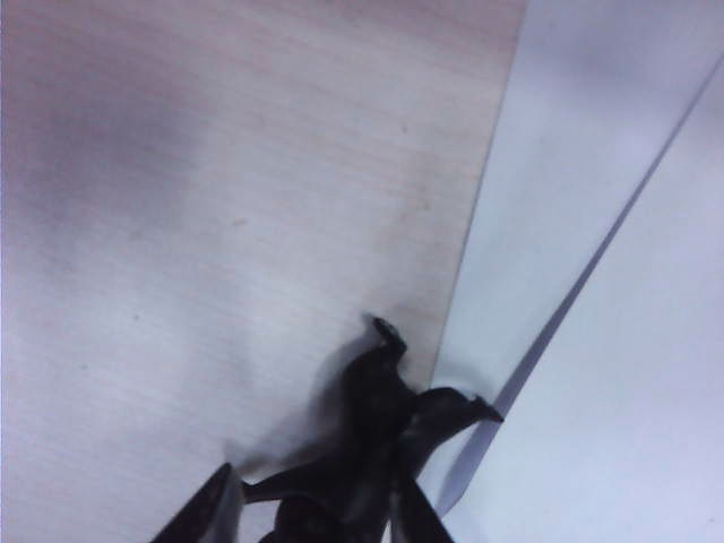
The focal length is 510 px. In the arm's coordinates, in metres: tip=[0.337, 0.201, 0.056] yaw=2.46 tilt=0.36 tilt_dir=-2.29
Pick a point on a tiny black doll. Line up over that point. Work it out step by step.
Tiny black doll: at (373, 430)
Spot straight below the gripper: (330, 410)
Gap right in the picture: about 0.010 m
Gap up in the picture: about 0.000 m
Picture right, in the arm's axes = (cos(yaw), sin(yaw)) = (cos(2.46), sin(2.46)) = (-0.777, 0.630)
Picture up, in the arm's axes = (-sin(yaw), cos(yaw)) = (-0.630, -0.777)
Move = gap right * picture right + gap up * picture up = 0.010 * (-0.777, 0.630) + 0.000 * (-0.630, -0.777) = (-0.008, 0.006) m
Target = tip + move = (0.337, 0.201) + (-0.008, 0.006) = (0.329, 0.207) m
Length of the move = sqrt((-0.008)^2 + 0.006^2) = 0.010 m
Lined up to begin with (within 0.02 m)? 0.010 < 0.02, so yes
